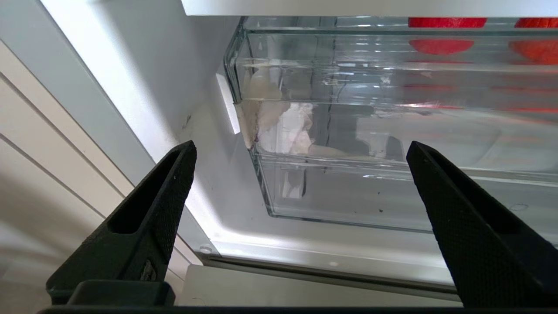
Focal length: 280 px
In this picture, how far from the camera is the surface at (56, 25)? I need it in cm. No need to be exact. Just the number. 10
Along the viewing direction, how far away is the surface at (407, 264)? I need it in cm. No need to be exact. Just the number. 23
How long would a straight line from the surface at (175, 125) to the surface at (34, 51) be? I need it in cm. No need to be exact. Just the number. 6
